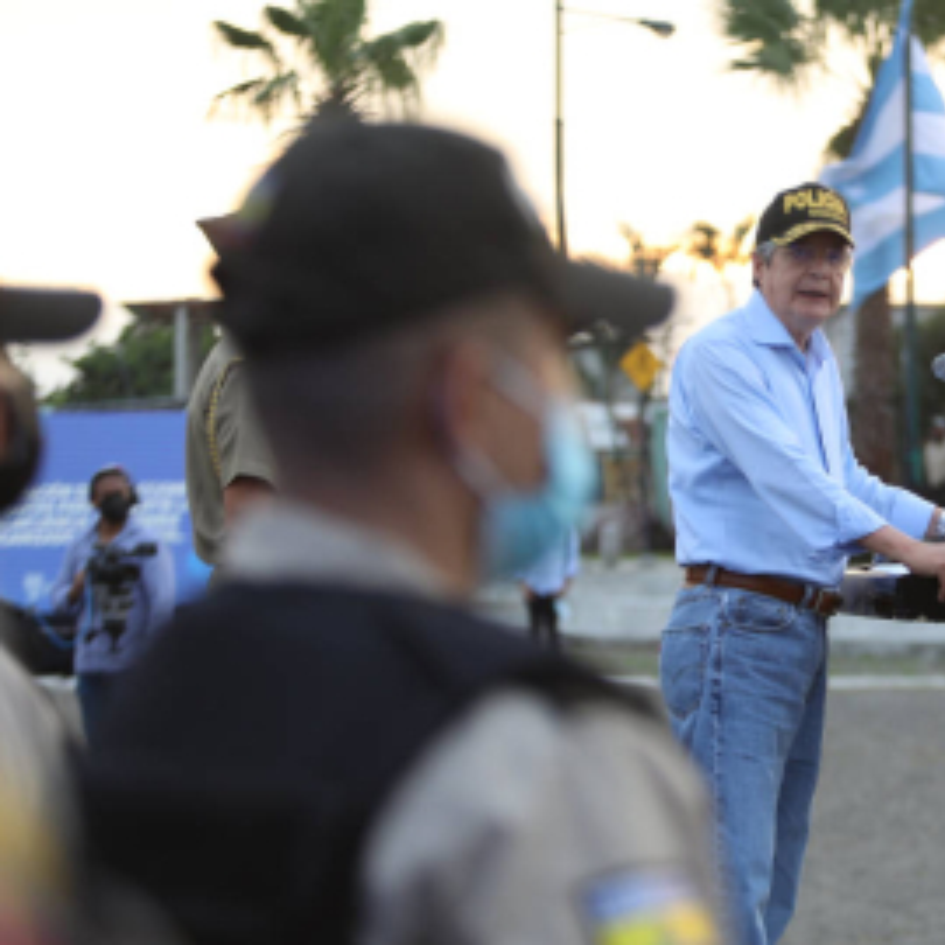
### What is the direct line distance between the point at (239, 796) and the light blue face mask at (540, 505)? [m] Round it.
0.2 m

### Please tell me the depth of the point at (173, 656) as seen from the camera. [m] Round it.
1.6 m

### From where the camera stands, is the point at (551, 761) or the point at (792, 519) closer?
the point at (551, 761)

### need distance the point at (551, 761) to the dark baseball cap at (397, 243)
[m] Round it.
0.3 m

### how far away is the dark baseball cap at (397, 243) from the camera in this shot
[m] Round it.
1.6 m

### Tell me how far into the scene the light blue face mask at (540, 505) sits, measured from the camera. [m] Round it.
1.7 m

